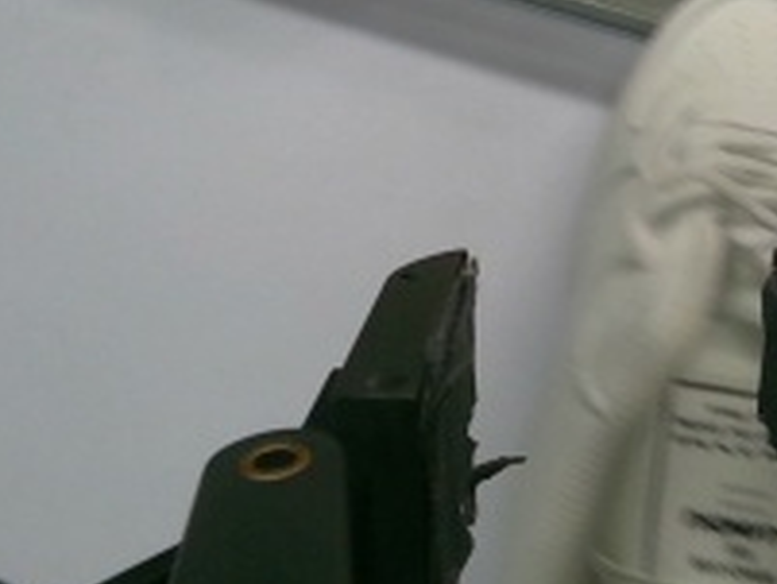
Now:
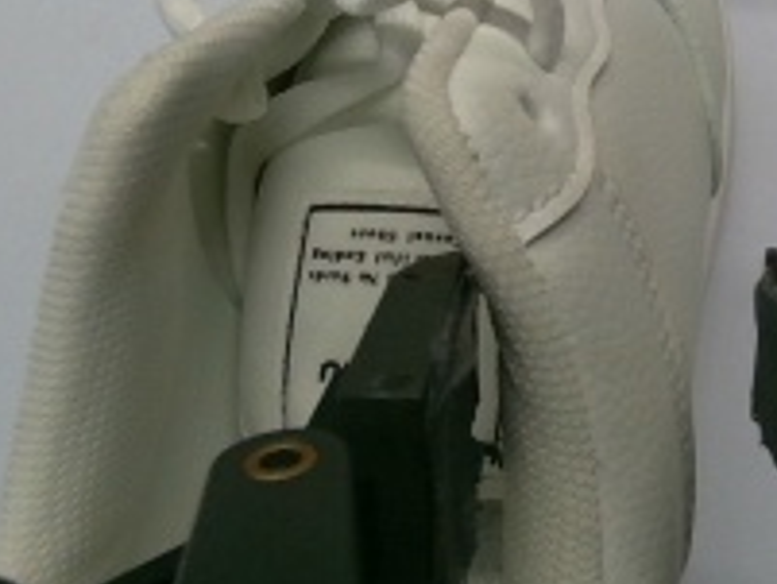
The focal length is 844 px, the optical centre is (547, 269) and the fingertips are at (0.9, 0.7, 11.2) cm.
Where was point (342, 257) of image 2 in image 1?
[699, 426]
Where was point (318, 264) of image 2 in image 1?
[680, 430]
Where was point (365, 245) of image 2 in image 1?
[718, 419]
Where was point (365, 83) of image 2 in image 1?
[725, 289]
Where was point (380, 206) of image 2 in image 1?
[727, 389]
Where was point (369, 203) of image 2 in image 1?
[718, 385]
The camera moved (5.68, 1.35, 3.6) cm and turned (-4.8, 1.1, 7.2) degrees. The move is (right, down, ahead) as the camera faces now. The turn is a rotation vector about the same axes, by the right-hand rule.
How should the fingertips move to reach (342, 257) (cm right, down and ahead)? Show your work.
Match in image 1: (699, 426)
Lens distortion: small
With the camera's turn undone = (699, 426) rotated by (4.8, -1.1, -7.2) degrees = (695, 335)
Shift in x = 695 − 342 = 353 px
Pixels from centre = 695 − 547 = 148 px
Depth = (focal length × move right − pixels from centre × move ahead) / shift = (844 × 5.68 − 148 × 3.6) / 353 = (4793.92 − 532.8) / 353 = 4261.12 / 353 = 12.1 cm
Right of the camera = (x − centre x) × depth / focal length = (342 − 547) × 12.1 / 844 = -2.9 cm
Down from the camera = (y − centre y) × depth / focal length = (257 − 269) × 12.1 / 844 = -0.2 cm
From the fingertips = (right, down, depth) − fingertips = (-2.9, -0.2, 12.1) − (0.9, 0.7, 11.2) = (-3.8, -0.9, 0.9) cm
Between the fingers? maybe
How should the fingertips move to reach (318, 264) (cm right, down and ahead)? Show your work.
Match in image 1: (680, 430)
Lens distortion: small
With the camera's turn undone = (680, 430) rotated by (4.8, -1.1, -7.2) degrees = (676, 341)
Shift in x = 676 − 318 = 358 px
Pixels from centre = 676 − 547 = 129 px
Depth = (focal length × move right − pixels from centre × move ahead) / shift = (844 × 5.68 − 129 × 3.6) / 358 = (4793.92 − 464.4) / 358 = 4329.52 / 358 = 12.1 cm
Right of the camera = (x − centre x) × depth / focal length = (318 − 547) × 12.1 / 844 = -3.3 cm
Down from the camera = (y − centre y) × depth / focal length = (264 − 269) × 12.1 / 844 = -0.1 cm
From the fingertips = (right, down, depth) − fingertips = (-3.3, -0.1, 12.1) − (0.9, 0.7, 11.2) = (-4.2, -0.8, 0.9) cm
Between the fingers? maybe
